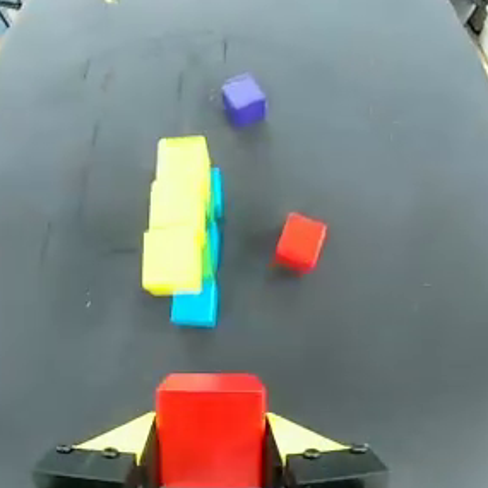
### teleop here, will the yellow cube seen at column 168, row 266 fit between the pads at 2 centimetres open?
No.

